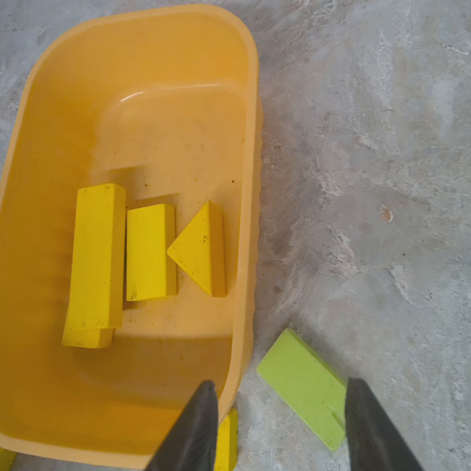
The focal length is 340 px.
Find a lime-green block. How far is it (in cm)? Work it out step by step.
Pixel: (300, 377)
Edges: (291, 407), (332, 369)
Size in the image = √((332 - 291)² + (407 - 369)²) = 56 px
True size ≈ 3.1 cm
Distance from the camera = focal length × true size / size in the image = 340 × 3.1 / 56 = 18.8 cm
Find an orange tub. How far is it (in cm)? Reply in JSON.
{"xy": [140, 110], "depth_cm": 28.3}
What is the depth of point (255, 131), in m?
0.19
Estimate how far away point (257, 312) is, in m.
0.23
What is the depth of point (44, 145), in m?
0.24
